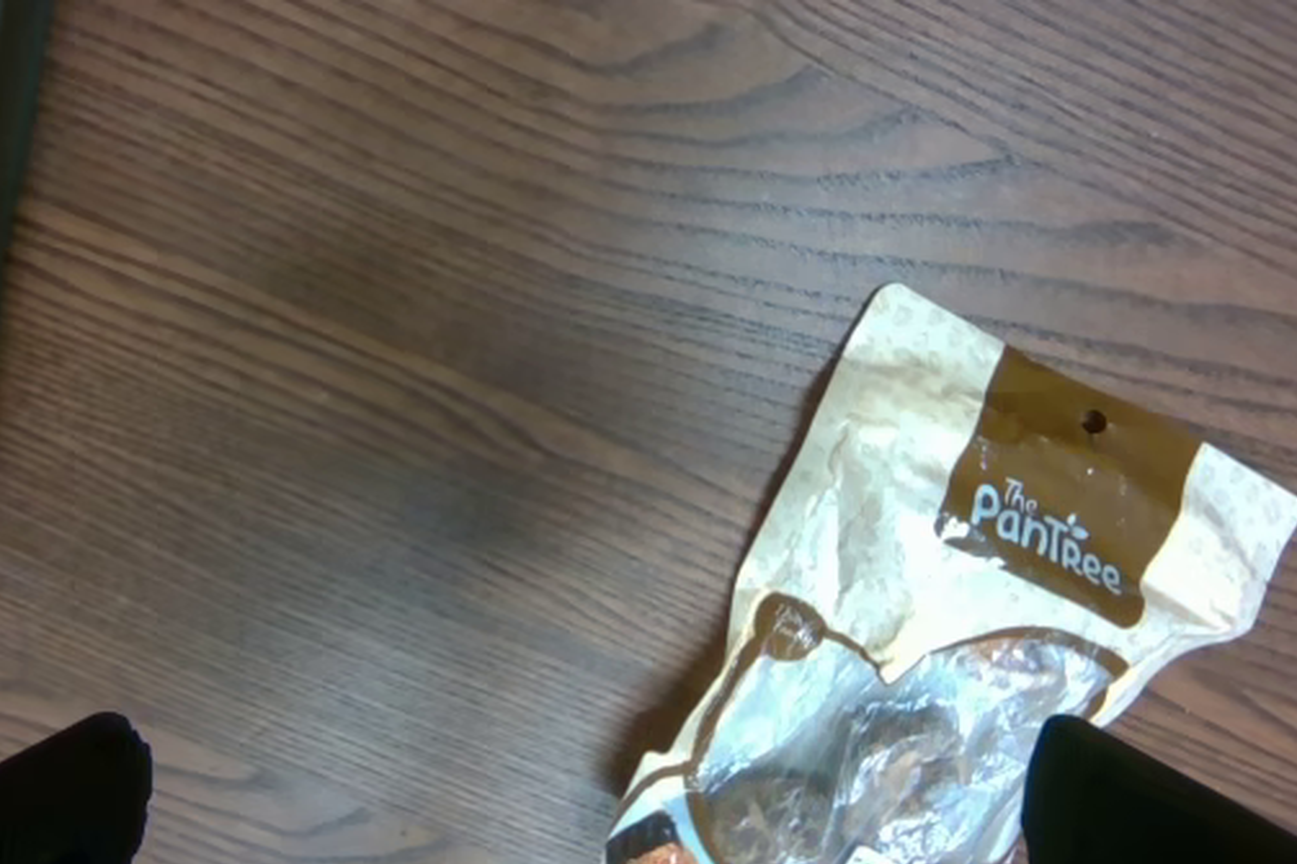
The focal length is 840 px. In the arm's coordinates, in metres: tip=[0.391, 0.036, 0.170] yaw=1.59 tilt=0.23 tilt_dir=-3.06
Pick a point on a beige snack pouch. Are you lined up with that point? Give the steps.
Beige snack pouch: pixel (1014, 545)
Going straight down, the gripper lands at: (581, 451)
Offset right in the picture ≈ 0.127 m
Offset up in the picture ≈ -0.020 m
Picture right, in the arm's axes = (cos(yaw), sin(yaw)) = (cos(1.59), sin(1.59)) = (-0.019, 1.000)
Picture up, in the arm's axes = (-sin(yaw), cos(yaw)) = (-1.000, -0.019)
Move = offset right * picture right + offset up * picture up = 0.127 * (-0.019, 1.000) + (-0.020) * (-1.000, -0.019) = (0.018, 0.127) m
New position = tip + move = (0.391, 0.036) + (0.018, 0.127) = (0.409, 0.163) m
Length of the move = sqrt(0.018^2 + 0.127^2) = 0.128 m
Lined up (within 0.02 m)? 0.128 >= 0.02, so no
